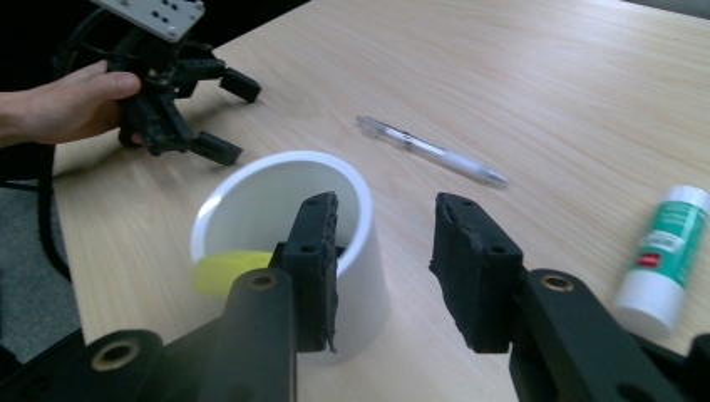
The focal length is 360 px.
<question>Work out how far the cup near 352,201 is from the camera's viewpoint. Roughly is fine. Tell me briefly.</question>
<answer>The distance from the camera to the cup near 352,201 is 7 in.</answer>
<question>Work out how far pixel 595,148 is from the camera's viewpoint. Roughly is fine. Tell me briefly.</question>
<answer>The distance from the camera to pixel 595,148 is 11 in.</answer>
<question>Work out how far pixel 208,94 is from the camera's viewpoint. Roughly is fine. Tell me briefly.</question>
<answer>The distance from the camera to pixel 208,94 is 17 in.</answer>
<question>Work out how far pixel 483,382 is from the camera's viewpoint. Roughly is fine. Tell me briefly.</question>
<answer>The distance from the camera to pixel 483,382 is 8 in.</answer>
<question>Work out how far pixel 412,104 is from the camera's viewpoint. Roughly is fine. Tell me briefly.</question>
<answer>The distance from the camera to pixel 412,104 is 14 in.</answer>
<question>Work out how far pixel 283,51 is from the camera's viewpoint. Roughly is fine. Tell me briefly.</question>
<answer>The distance from the camera to pixel 283,51 is 18 in.</answer>
